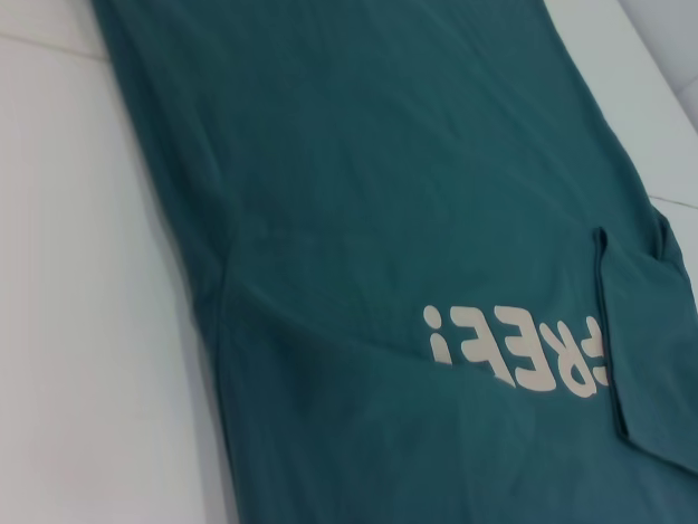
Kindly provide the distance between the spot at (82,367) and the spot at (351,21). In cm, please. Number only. 33.6
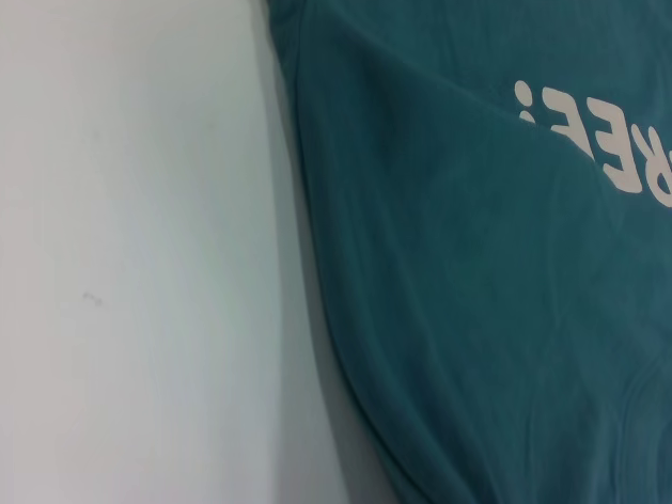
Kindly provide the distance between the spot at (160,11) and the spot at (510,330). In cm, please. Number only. 16.5
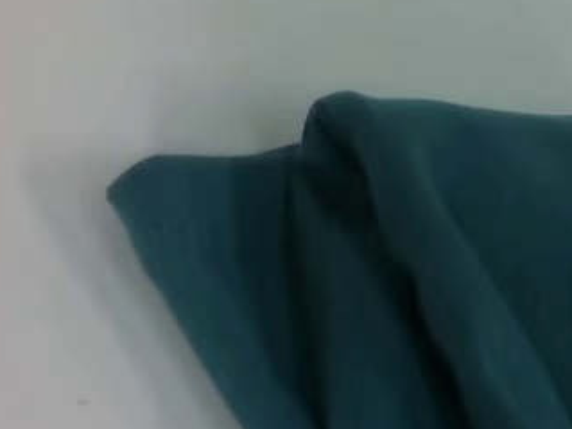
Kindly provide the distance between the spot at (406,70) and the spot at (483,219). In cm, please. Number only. 5.6
